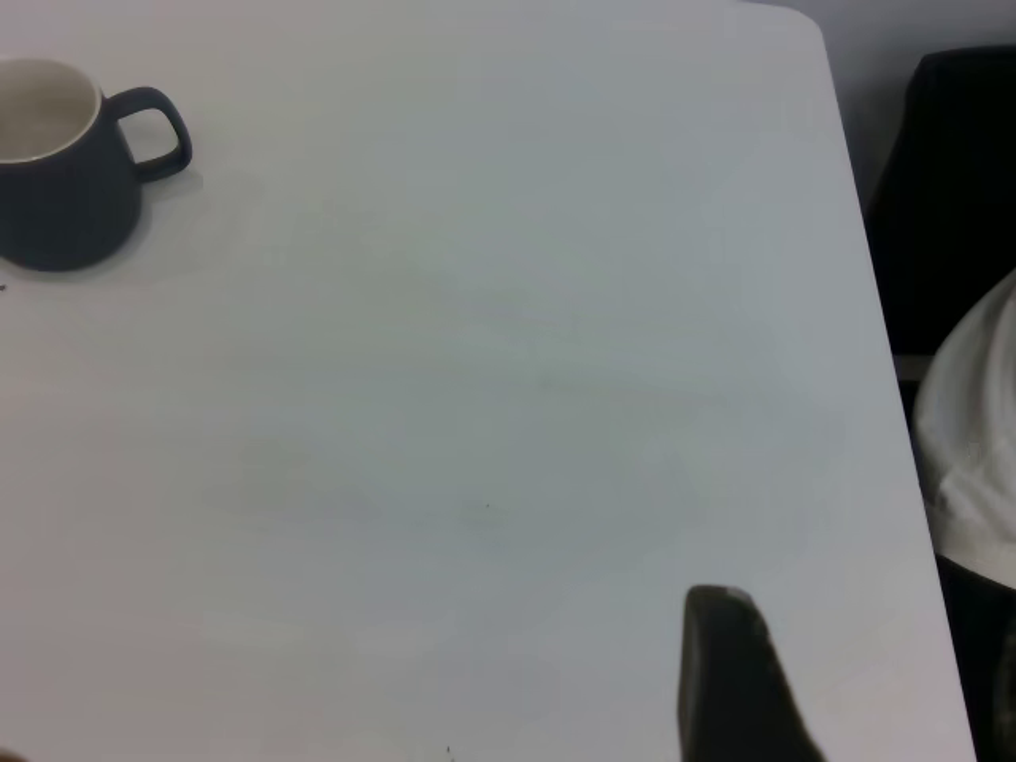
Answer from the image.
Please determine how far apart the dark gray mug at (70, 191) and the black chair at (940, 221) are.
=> 0.705 m
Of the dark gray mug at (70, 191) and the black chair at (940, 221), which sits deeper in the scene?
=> the black chair
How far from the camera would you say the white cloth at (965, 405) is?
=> 0.734 m
